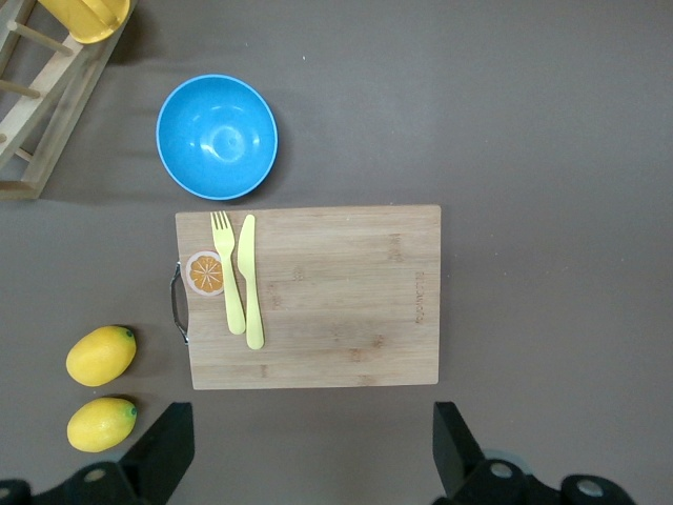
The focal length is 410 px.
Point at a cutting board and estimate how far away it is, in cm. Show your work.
Pixel: (349, 274)
Edges: (188, 299), (439, 295)
Span in the image = sqrt((439 - 188)^2 + (299 - 295)^2) = 251 px
Real span ≈ 32.2 cm
Depth = focal length * real span / span in the image = 410 * 32.2 / 251 = 52.6 cm
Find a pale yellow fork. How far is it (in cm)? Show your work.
Pixel: (223, 231)
Edges: (219, 212), (240, 334)
Span in the image = sqrt((240 - 219)^2 + (334 - 212)^2) = 124 px
Real span ≈ 15.8 cm
Depth = focal length * real span / span in the image = 410 * 15.8 / 124 = 52.2 cm
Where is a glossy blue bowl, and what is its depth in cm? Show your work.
Pixel: (216, 125)
Edges: (216, 75), (216, 199)
Span in the image = 199 - 75 = 124 px
Real span ≈ 13.4 cm
Depth = focal length * real span / span in the image = 410 * 13.4 / 124 = 44.3 cm
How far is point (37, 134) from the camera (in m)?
0.49
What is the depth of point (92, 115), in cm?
49.8
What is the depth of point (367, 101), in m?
0.49
